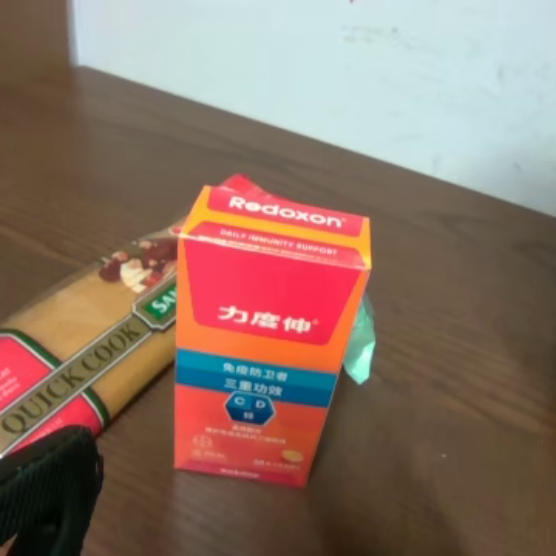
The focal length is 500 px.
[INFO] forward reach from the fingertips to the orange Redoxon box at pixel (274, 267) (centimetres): 9.1
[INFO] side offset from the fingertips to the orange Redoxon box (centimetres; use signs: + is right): -2.3
